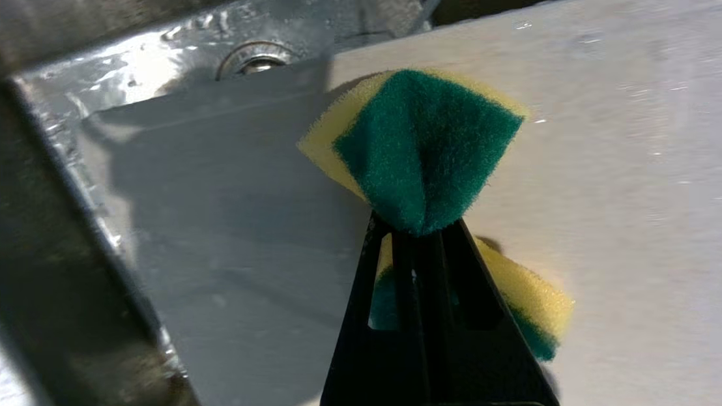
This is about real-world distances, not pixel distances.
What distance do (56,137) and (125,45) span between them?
125 millimetres

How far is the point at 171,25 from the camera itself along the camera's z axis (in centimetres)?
50.3

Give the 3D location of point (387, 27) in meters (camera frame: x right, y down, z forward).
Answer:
(0.035, -0.232, 0.569)

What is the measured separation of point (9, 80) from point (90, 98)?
0.070m

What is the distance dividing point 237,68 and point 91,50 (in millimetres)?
153

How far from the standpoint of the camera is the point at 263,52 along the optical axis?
0.528 meters

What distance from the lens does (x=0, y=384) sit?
10.74 inches

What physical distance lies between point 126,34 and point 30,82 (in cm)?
10.8

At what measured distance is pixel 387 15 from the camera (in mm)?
569

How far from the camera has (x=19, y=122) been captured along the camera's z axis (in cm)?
44.5

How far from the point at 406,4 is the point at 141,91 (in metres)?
0.347

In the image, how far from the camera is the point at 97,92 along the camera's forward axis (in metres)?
0.478

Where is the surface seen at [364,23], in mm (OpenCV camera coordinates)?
(5, -233, 561)

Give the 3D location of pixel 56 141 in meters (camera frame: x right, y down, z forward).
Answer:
(-0.322, -0.065, 0.462)

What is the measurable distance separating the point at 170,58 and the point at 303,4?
174 mm

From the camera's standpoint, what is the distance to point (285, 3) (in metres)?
0.538

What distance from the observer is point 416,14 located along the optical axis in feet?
1.898

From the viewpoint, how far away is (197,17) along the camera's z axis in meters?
0.511
